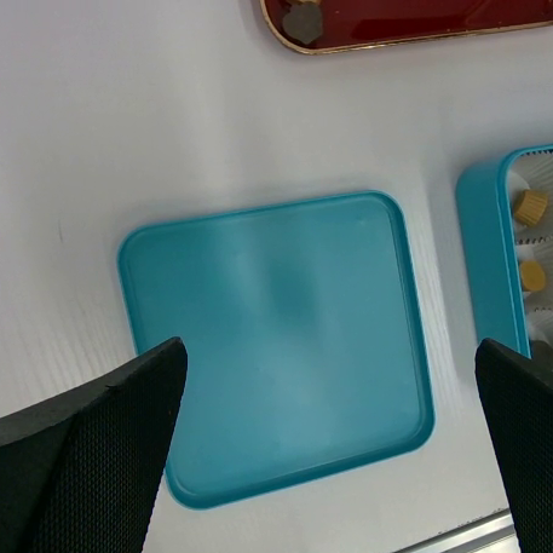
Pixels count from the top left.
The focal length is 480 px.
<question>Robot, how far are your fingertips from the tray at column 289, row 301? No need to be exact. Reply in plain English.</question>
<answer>The fingertips are 17 centimetres from the tray at column 289, row 301.</answer>
